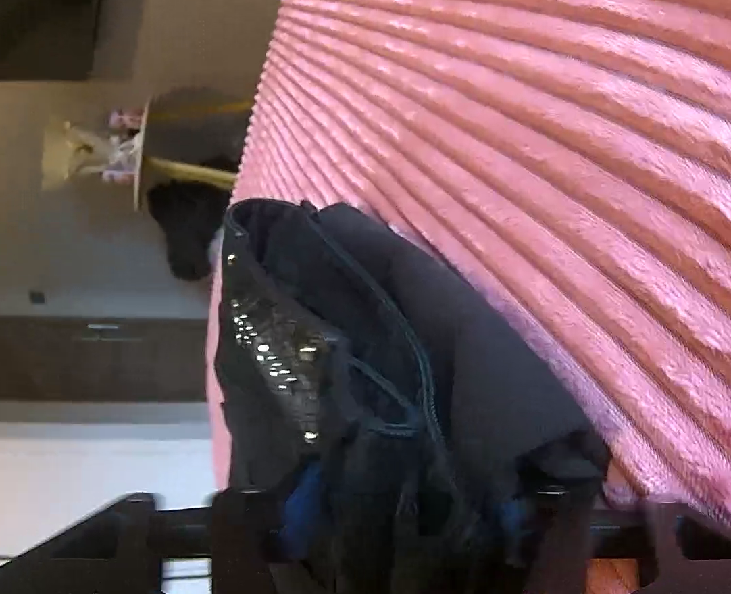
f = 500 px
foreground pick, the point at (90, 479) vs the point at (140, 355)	The point at (90, 479)
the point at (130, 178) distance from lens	1.46 m
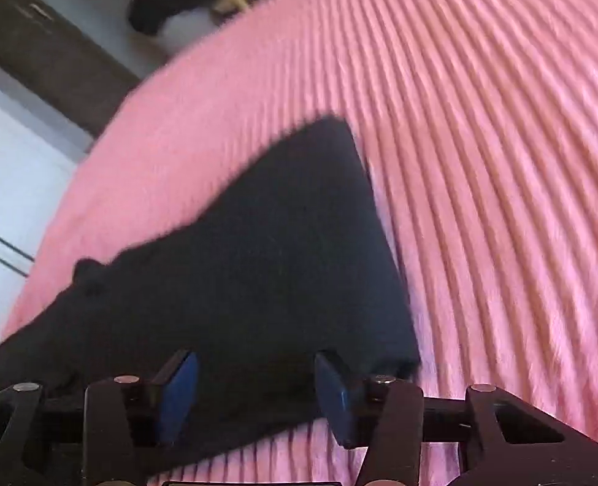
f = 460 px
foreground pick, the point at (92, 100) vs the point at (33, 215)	The point at (33, 215)
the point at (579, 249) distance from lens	0.18 m
